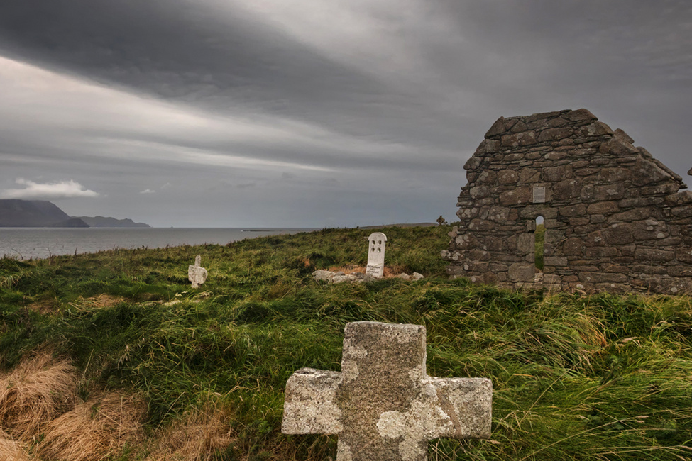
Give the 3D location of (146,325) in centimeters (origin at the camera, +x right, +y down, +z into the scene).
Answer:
(-221, 106, 513)

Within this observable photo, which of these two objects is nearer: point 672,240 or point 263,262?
point 672,240

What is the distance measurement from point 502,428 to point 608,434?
23.1 inches

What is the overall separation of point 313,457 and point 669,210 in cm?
892

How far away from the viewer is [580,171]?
1003 centimetres

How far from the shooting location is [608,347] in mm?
4048

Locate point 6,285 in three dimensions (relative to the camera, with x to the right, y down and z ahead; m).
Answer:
(-6.40, 1.04, 8.60)

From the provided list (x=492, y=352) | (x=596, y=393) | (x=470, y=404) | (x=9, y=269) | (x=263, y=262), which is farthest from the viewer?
(x=263, y=262)

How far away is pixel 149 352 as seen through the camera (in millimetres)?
4549

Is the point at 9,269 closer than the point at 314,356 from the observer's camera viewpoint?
No

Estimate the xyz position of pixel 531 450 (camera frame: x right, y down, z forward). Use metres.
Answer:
(1.08, 1.30, 2.82)

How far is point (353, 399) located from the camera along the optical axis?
263 cm

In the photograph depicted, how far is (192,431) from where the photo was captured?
3.39 meters

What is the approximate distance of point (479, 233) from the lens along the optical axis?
11.4 metres

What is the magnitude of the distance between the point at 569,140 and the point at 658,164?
5.48 feet

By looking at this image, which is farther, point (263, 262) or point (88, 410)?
point (263, 262)

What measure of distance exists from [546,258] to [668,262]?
7.28 feet

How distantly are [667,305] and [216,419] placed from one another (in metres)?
4.63

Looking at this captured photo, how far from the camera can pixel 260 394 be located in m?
3.67

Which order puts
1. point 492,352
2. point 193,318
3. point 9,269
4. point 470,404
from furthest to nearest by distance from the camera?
point 9,269 > point 193,318 > point 492,352 > point 470,404

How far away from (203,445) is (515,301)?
132 inches

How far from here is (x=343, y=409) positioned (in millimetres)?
2640

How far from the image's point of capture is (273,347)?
437 cm
